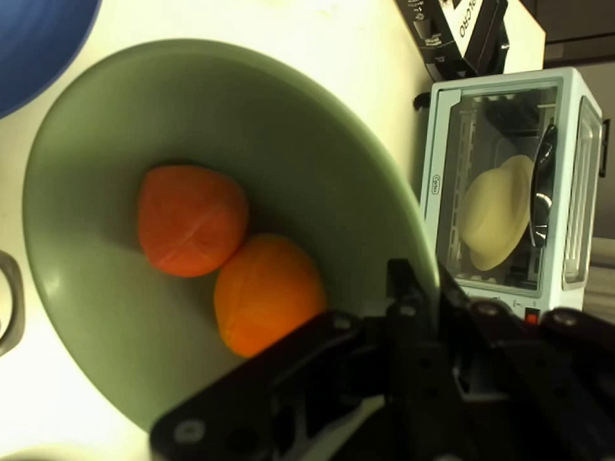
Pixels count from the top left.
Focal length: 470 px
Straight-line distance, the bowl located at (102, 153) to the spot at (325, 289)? I get 4.2 inches.
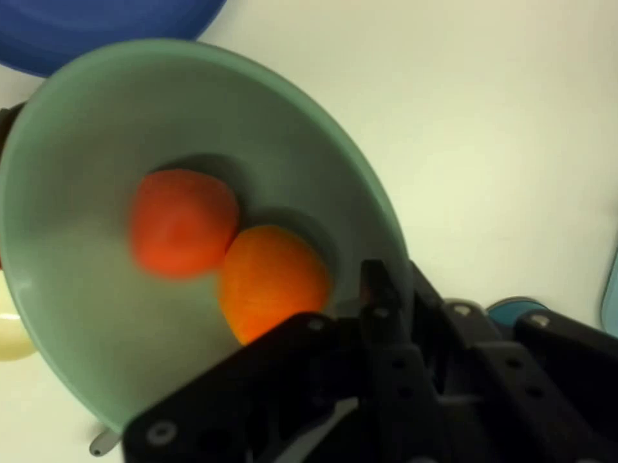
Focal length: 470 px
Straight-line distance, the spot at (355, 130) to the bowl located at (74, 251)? I get 11.6 inches.
